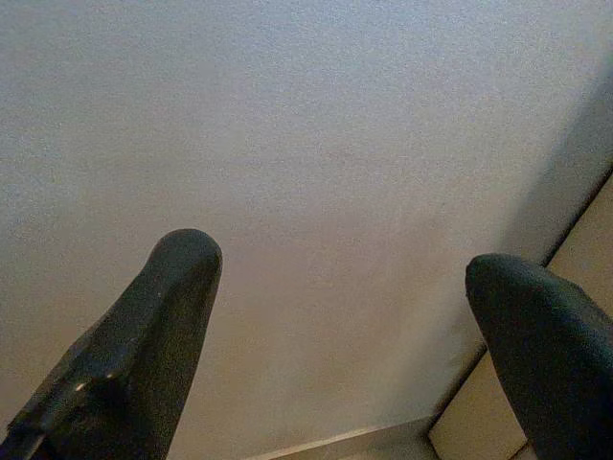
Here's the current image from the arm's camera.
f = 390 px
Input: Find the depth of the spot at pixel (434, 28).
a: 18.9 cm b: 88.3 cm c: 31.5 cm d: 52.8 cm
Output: c
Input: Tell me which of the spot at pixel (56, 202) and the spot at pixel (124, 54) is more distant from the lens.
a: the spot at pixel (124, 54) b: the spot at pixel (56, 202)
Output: b
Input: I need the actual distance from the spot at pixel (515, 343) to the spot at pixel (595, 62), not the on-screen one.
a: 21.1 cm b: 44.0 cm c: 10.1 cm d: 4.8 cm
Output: b
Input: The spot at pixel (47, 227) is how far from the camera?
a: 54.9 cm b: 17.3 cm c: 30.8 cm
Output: c
